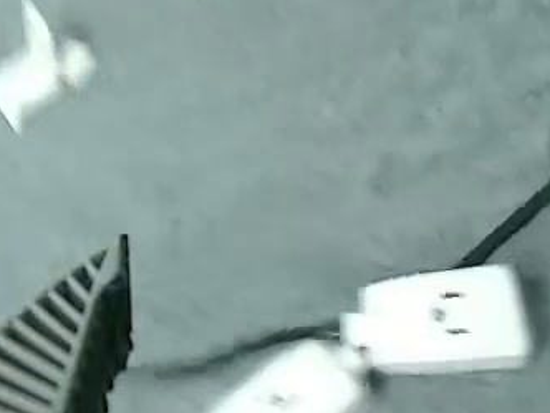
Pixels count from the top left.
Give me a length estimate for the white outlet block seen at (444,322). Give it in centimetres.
5.9 cm.
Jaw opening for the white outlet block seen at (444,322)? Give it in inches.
1.2 in.
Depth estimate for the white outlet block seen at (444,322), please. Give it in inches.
9.3 in.
